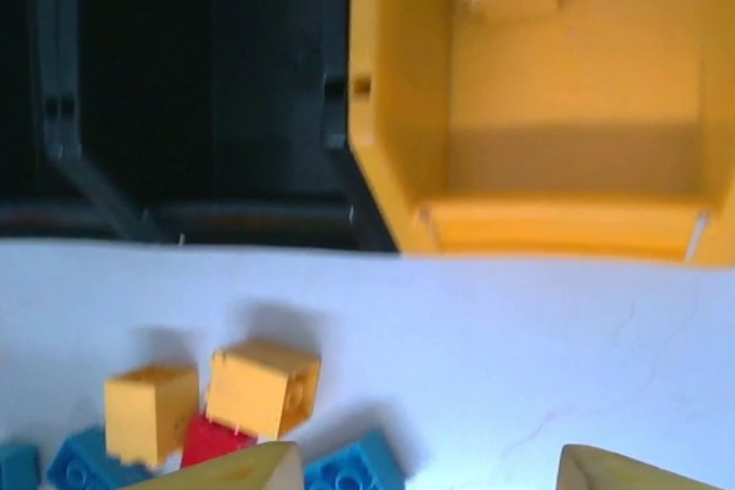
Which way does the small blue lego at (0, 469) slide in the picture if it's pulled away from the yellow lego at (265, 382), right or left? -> Left.
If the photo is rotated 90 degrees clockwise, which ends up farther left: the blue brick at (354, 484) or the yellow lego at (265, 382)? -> The blue brick.
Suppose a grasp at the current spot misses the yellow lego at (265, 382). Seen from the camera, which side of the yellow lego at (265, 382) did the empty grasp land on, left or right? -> Right.
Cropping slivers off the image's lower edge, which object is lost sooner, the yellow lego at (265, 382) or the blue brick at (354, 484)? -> The blue brick.
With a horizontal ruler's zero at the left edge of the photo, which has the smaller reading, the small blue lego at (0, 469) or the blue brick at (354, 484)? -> The small blue lego.
